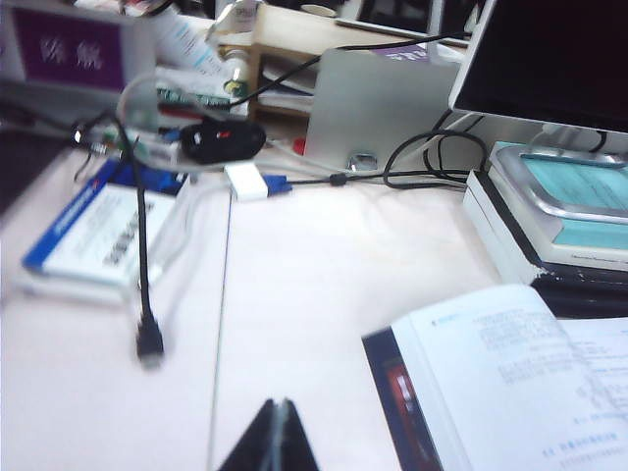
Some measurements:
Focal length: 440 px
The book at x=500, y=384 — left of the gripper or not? no
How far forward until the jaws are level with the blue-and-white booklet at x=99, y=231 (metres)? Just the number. 0.32
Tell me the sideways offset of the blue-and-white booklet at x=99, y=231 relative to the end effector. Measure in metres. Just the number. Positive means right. -0.21
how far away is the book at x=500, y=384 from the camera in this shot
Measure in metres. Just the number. 0.35
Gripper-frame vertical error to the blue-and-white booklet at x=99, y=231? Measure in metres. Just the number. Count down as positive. 0.13
